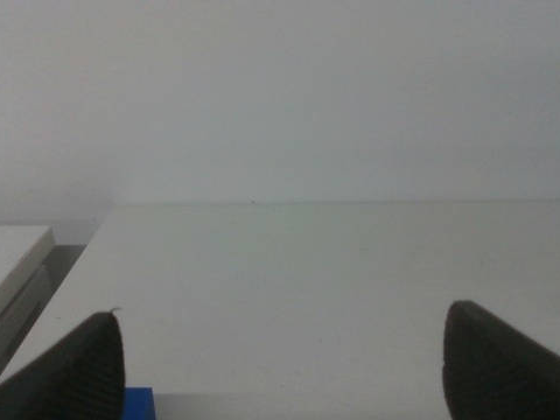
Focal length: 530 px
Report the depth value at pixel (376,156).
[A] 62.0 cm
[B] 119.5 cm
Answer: [A] 62.0 cm
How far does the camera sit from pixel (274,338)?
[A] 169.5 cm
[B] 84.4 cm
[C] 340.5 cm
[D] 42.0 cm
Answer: [D] 42.0 cm
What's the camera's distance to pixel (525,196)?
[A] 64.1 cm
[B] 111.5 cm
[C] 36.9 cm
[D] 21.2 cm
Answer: [A] 64.1 cm
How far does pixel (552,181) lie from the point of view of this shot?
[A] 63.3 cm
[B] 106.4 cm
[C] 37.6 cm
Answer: [A] 63.3 cm
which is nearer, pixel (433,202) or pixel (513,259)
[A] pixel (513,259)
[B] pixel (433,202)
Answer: [A] pixel (513,259)
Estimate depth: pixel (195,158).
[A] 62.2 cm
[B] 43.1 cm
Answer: [A] 62.2 cm
